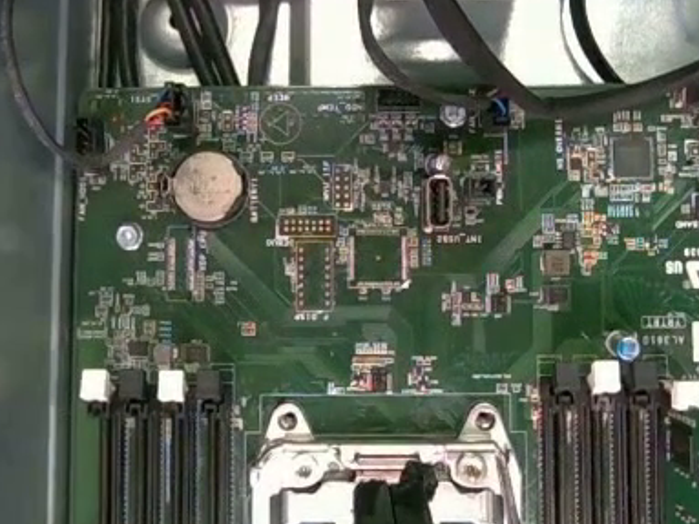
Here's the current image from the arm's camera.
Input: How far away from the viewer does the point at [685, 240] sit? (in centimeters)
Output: 21.0 cm
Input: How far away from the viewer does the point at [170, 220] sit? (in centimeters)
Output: 21.2 cm
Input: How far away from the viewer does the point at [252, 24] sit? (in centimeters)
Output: 22.9 cm
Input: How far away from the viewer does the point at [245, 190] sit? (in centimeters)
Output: 20.9 cm
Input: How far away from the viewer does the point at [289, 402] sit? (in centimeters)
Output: 21.1 cm
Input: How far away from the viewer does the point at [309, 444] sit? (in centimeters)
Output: 20.6 cm
